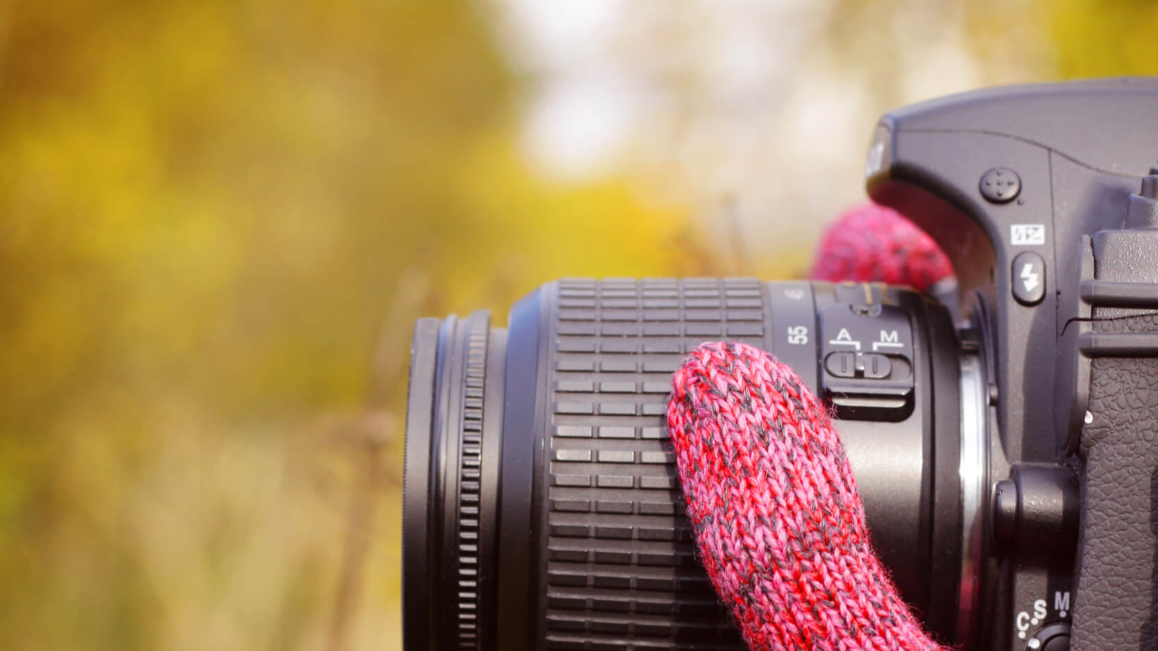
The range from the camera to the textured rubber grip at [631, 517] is 9.5 in.
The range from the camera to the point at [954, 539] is 9.5 in.
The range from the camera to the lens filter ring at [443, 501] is 9.7 in.
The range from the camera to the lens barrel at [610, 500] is 9.5 in.
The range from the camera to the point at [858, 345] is 9.7 in.
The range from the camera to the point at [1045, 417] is 9.2 in.
